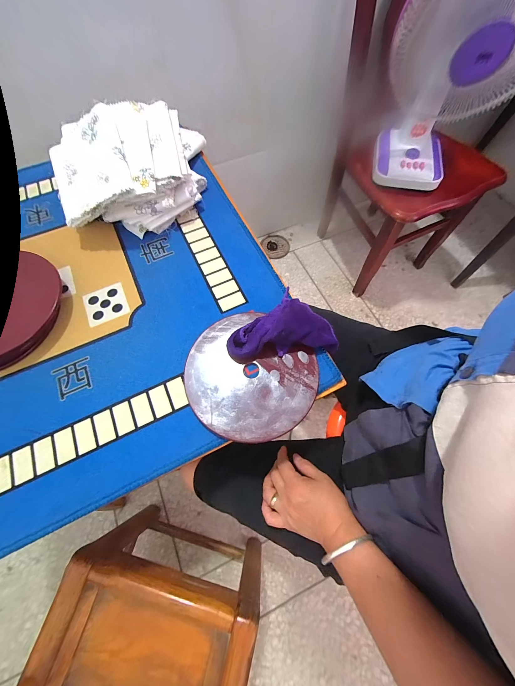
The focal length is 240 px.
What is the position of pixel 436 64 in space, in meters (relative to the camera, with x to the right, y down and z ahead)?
(0.416, -0.647, 0.565)

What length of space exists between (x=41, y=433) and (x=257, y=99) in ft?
3.712

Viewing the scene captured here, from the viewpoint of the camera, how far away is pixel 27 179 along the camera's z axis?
0.515 m

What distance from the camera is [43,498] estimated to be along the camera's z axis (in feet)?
0.944

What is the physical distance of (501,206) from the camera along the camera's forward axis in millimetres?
1227

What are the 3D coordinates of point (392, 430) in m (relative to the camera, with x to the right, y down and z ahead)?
(0.166, 0.107, 0.297)

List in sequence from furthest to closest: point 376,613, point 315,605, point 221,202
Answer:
point 315,605
point 221,202
point 376,613

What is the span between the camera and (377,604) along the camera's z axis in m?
0.251

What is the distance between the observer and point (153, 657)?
0.444 meters

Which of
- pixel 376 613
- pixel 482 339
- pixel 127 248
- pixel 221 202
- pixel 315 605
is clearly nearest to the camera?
pixel 482 339

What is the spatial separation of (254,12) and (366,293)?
0.944 meters

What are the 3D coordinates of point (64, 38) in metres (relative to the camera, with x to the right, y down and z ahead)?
(-0.446, -0.702, 0.561)

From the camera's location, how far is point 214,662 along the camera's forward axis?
1.455 ft

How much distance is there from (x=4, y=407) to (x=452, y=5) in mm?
1005

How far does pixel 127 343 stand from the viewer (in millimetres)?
366

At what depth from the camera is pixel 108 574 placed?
1.585 feet

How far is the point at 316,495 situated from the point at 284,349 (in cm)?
20.4

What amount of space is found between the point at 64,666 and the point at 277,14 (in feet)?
4.991

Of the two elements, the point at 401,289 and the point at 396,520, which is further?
the point at 401,289

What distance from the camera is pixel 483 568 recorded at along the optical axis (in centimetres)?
14.1

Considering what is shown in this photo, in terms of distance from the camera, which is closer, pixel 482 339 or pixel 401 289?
pixel 482 339

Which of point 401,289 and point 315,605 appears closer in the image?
point 315,605

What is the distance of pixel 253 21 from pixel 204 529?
1.490m
